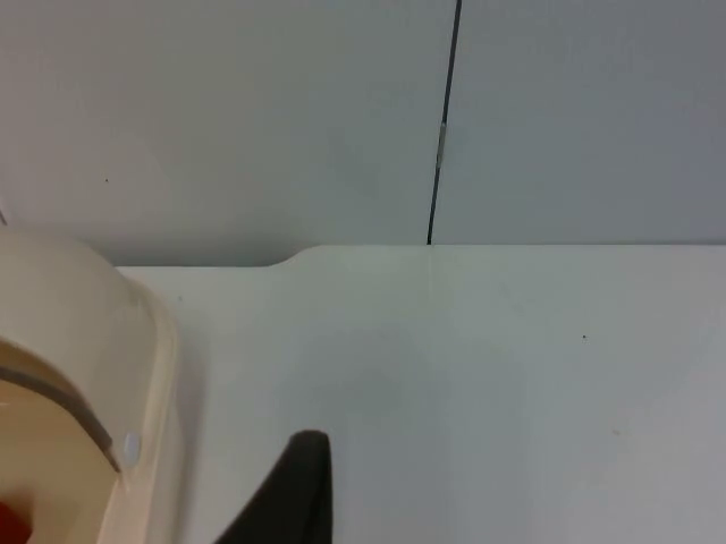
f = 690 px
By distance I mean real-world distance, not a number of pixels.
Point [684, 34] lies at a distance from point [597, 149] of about 10.9 cm.
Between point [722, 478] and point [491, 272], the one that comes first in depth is point [722, 478].
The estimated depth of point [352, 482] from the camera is 50.4 cm.
